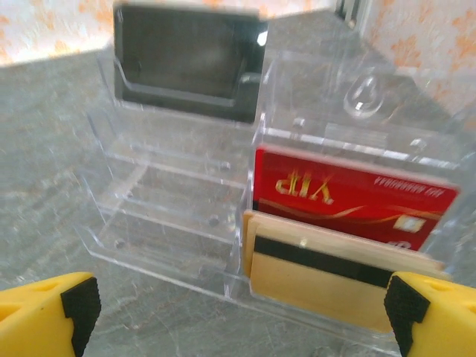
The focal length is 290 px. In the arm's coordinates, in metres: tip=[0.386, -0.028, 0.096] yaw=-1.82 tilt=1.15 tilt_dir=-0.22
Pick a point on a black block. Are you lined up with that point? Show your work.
Black block: at (186, 59)
Going straight down, the gripper lands at: (253, 338)
Gap right in the image ≈ -0.030 m
Gap up in the image ≈ 0.116 m
Image right, in the arm's axes = (cos(yaw), sin(yaw)) = (cos(-1.82), sin(-1.82)) = (-0.247, -0.969)
Image up, in the arm's axes = (-sin(yaw), cos(yaw)) = (0.969, -0.247)
Move = gap right × image right + gap up × image up = -0.030 × (-0.247, -0.969) + 0.116 × (0.969, -0.247) = (0.120, 0.000) m
New position = tip + move = (0.386, -0.028) + (0.120, 0.000) = (0.506, -0.028) m
Length of the move = √(0.120² + 0.000²) = 0.120 m
Lined up (within 0.02 m)? 0.120 ≥ 0.02, so no
